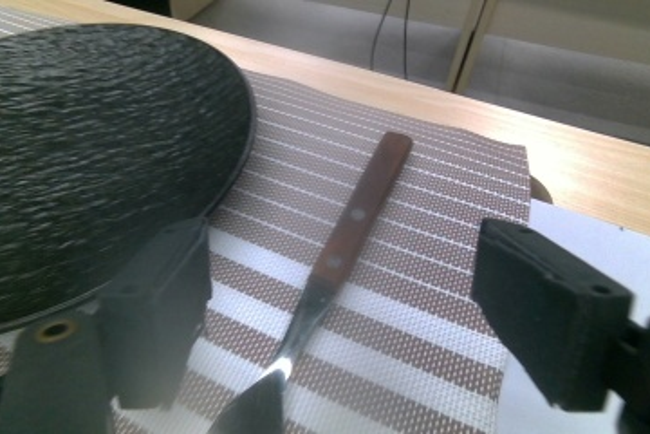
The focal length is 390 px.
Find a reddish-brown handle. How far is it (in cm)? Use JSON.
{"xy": [331, 268], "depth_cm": 15.8}
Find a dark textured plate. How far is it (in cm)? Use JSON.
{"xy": [91, 122], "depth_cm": 21.1}
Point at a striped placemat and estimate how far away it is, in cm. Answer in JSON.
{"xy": [398, 369], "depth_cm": 13.9}
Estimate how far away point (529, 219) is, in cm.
18.2
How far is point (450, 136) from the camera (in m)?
0.236
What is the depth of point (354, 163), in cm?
20.4
